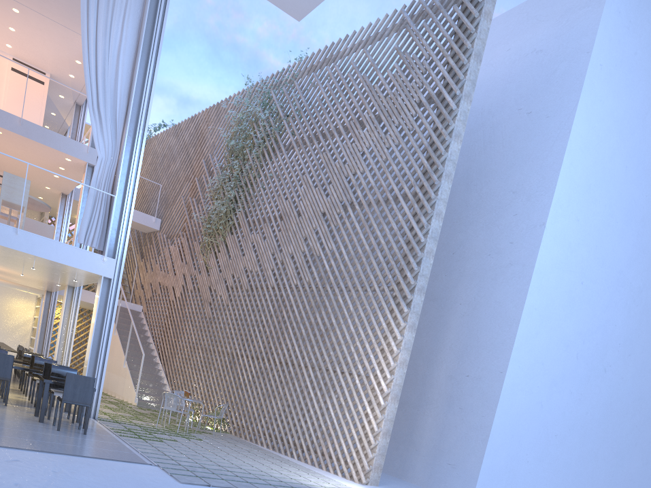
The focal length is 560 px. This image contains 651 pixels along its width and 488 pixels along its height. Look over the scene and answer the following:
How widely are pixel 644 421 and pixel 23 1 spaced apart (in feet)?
25.3

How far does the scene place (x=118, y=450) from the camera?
345 cm

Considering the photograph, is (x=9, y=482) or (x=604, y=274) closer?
(x=9, y=482)

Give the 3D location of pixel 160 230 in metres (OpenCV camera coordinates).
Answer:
(-2.55, -0.17, 9.43)

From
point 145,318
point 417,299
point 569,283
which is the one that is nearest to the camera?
point 417,299

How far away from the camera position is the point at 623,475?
230 inches

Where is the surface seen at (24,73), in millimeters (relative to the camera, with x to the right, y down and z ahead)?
(-3612, -1877, 8018)

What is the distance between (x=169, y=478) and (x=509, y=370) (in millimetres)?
3168

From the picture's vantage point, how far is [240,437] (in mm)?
5977

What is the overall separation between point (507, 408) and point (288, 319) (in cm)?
238

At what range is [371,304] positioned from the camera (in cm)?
687

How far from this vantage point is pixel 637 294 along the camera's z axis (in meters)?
5.93

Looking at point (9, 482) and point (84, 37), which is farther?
point (84, 37)

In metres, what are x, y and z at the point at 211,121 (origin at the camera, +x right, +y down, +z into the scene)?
(-1.55, -1.53, 8.86)

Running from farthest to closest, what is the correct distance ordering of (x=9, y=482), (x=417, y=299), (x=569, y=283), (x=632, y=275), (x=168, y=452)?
(x=632, y=275) → (x=569, y=283) → (x=417, y=299) → (x=168, y=452) → (x=9, y=482)

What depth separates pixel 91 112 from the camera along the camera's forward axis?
17.5 ft

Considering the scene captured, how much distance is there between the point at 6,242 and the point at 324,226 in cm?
277

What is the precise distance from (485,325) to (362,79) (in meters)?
2.55

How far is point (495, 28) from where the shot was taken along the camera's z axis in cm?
670

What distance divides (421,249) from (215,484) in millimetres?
2706

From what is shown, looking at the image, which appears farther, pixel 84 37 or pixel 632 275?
pixel 632 275

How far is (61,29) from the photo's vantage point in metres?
7.12

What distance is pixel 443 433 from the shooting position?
516cm
